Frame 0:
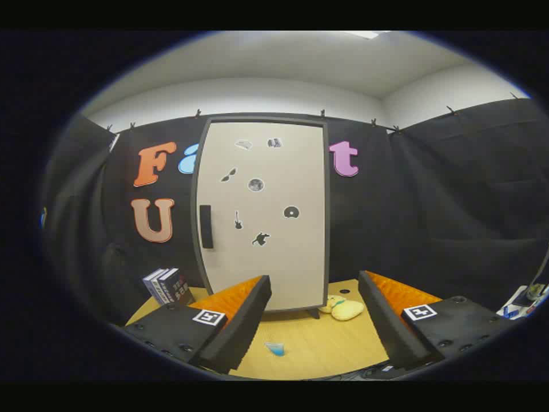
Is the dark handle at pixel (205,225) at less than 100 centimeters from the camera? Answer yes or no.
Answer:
Yes
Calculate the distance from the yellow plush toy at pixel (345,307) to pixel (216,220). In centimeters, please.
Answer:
distance from the yellow plush toy at pixel (345,307) to pixel (216,220) is roughly 61.8 centimeters
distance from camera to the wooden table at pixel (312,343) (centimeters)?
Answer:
The wooden table at pixel (312,343) appears at a camera distance of 47.3 centimeters.
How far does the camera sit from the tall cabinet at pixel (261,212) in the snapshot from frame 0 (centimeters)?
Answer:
The camera sees the tall cabinet at pixel (261,212) in the snapshot from frame 0 at a depth of 57.6 centimeters.
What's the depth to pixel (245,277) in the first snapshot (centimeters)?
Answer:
The z-distance from the camera to pixel (245,277) in the first snapshot is 56.5 centimeters.
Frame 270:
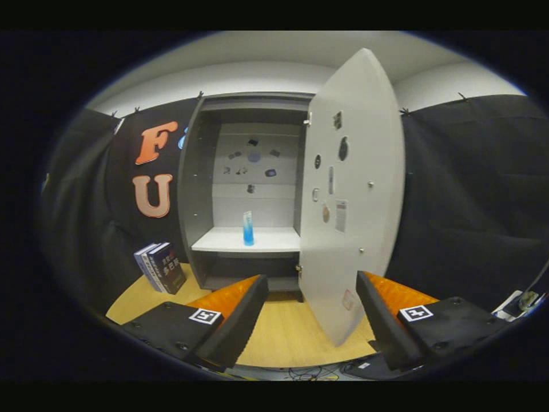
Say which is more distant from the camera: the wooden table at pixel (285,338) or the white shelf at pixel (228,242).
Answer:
Between the wooden table at pixel (285,338) and the white shelf at pixel (228,242), the object deeper in the scene is the white shelf.
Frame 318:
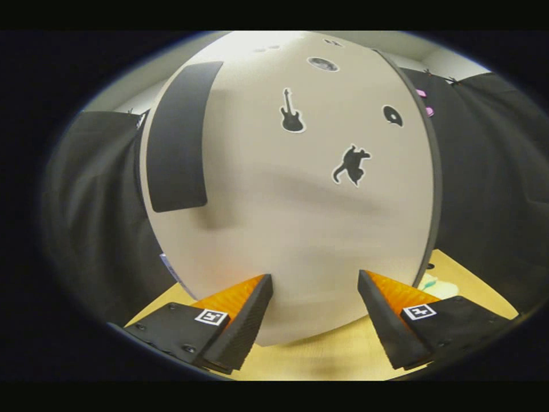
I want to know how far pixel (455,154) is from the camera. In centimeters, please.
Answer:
Measured from the camera, pixel (455,154) is 51.5 centimeters away.
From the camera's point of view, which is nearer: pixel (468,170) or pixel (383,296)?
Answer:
Out of pixel (468,170) and pixel (383,296), closest to the camera is pixel (383,296).
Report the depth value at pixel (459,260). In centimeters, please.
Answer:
The distance between the lens and pixel (459,260) is 56.2 centimeters.
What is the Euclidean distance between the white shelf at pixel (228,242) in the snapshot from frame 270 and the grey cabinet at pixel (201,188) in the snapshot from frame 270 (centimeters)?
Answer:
The estimated distance from the grey cabinet at pixel (201,188) in the snapshot from frame 270 to the white shelf at pixel (228,242) in the snapshot from frame 270 is 27.3 centimeters.
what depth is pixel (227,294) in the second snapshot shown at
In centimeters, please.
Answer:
Seen from the camera, pixel (227,294) in the second snapshot shown lies at a depth of 11.3 centimeters.
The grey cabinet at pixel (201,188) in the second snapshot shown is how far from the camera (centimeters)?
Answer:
The image puts the grey cabinet at pixel (201,188) in the second snapshot shown at a depth of 73.6 centimeters.
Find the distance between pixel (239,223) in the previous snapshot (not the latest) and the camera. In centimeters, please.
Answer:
The range from the camera to pixel (239,223) in the previous snapshot (not the latest) is 88.3 centimeters.
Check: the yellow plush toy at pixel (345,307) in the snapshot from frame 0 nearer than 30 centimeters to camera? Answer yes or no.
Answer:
No
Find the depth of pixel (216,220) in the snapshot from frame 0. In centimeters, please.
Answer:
Measured from the camera, pixel (216,220) in the snapshot from frame 0 is 56.4 centimeters away.
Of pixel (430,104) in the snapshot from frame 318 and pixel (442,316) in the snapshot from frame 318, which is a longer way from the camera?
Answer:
Between pixel (442,316) in the snapshot from frame 318 and pixel (430,104) in the snapshot from frame 318, the one that lies farther from the camera is pixel (430,104) in the snapshot from frame 318.
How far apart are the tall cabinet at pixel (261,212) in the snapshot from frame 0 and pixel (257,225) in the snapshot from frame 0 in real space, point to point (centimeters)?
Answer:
The 3D distance between the tall cabinet at pixel (261,212) in the snapshot from frame 0 and pixel (257,225) in the snapshot from frame 0 comes to 4.8 centimeters.
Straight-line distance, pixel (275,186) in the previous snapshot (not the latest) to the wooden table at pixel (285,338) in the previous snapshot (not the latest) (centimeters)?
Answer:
A string stretched from pixel (275,186) in the previous snapshot (not the latest) to the wooden table at pixel (285,338) in the previous snapshot (not the latest) would measure 71.4 centimeters.
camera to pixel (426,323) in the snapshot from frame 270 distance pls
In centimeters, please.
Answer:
By my estimate, pixel (426,323) in the snapshot from frame 270 is 4.6 centimeters from the camera.
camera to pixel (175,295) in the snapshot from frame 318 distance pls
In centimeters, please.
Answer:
The distance from the camera to pixel (175,295) in the snapshot from frame 318 is 62.5 centimeters.
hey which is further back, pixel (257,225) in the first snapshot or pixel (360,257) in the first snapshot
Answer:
Comparing pixel (360,257) in the first snapshot and pixel (257,225) in the first snapshot, the more distant object is pixel (360,257) in the first snapshot.
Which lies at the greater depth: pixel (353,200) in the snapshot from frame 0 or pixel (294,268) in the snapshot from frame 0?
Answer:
Measured from the camera, the farther of pixel (353,200) in the snapshot from frame 0 and pixel (294,268) in the snapshot from frame 0 is pixel (353,200) in the snapshot from frame 0.
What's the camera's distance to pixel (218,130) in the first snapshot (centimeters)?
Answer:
By my estimate, pixel (218,130) in the first snapshot is 58.5 centimeters from the camera.
